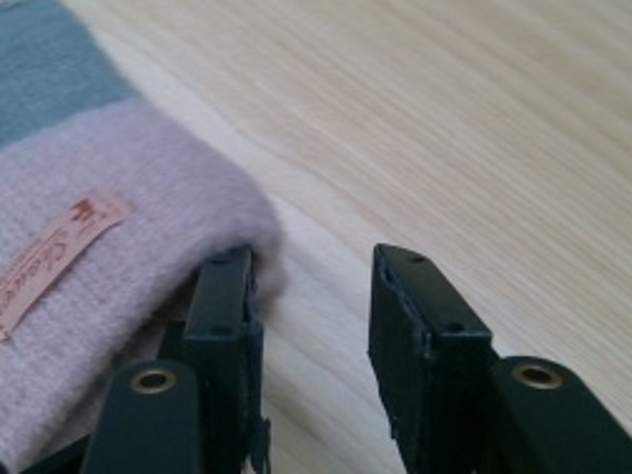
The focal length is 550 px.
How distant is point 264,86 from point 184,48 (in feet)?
0.10

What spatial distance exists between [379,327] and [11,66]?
0.13m

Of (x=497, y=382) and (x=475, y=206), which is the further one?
(x=475, y=206)

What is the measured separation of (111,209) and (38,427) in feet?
0.17

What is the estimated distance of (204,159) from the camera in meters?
0.13

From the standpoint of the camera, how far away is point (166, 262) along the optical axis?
0.10 m

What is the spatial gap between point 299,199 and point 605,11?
15.6cm

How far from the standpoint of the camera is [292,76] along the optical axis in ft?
0.59

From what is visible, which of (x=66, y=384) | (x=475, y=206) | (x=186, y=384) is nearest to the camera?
(x=186, y=384)

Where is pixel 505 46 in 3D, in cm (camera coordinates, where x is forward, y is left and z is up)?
(20.6, -6.8, 6.9)

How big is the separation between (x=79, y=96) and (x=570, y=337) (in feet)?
0.51

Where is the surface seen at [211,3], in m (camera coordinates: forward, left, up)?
(0.188, 0.036, 0.081)

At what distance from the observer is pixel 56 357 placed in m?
0.10

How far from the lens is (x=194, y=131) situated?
16.2cm

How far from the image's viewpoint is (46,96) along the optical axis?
0.15 m

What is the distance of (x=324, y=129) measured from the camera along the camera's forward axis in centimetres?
17.3

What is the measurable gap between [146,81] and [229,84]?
0.03m

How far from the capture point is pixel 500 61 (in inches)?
7.96

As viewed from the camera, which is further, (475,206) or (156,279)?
(475,206)

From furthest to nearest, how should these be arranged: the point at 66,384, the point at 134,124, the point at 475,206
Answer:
1. the point at 475,206
2. the point at 134,124
3. the point at 66,384

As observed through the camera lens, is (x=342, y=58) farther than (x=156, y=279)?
Yes

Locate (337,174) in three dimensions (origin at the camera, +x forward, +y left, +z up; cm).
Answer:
(16.6, -0.6, 1.9)

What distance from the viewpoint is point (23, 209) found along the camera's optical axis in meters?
0.12
